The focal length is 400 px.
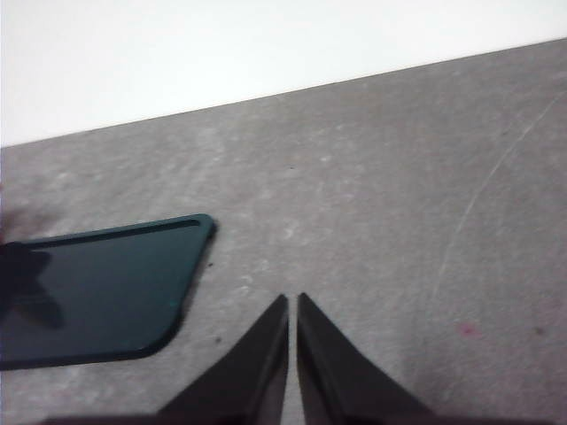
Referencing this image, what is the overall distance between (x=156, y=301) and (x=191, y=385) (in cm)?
25.7

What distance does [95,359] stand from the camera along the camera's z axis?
0.928 ft

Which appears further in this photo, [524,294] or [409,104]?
[409,104]

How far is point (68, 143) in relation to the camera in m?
0.739

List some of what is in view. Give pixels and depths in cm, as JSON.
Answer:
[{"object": "table", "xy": [399, 196], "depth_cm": 35.8}, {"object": "tray", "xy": [98, 287], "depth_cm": 34.8}]

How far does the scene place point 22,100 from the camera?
29.27 inches

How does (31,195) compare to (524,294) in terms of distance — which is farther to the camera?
(31,195)

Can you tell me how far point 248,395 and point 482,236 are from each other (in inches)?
10.46

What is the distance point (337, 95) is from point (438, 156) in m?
0.269

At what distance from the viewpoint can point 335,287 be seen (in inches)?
11.27

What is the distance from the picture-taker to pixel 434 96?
529 mm

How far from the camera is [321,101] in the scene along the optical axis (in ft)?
2.024

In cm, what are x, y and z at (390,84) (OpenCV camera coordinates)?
(15.1, -19.2, 60.6)

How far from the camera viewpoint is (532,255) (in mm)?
267

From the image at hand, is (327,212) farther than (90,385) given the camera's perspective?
Yes

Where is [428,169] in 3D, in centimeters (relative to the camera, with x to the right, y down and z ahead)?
(13.2, -4.0, 38.3)

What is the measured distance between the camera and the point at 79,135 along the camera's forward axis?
76.7 cm

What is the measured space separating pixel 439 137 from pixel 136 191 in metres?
0.362
